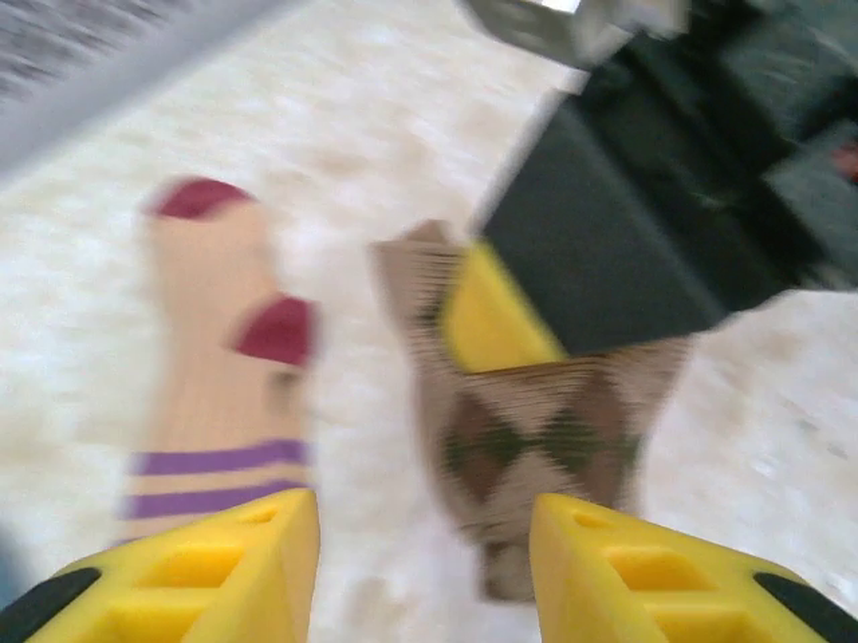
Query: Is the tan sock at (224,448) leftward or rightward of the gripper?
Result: left
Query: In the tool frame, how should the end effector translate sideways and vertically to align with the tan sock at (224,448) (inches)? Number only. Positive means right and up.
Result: [-4.0, -4.0]
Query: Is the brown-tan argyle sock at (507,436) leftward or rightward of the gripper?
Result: right
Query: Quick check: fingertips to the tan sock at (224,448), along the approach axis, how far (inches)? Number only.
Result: 5.7
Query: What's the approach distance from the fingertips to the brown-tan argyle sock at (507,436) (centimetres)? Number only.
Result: 3.7
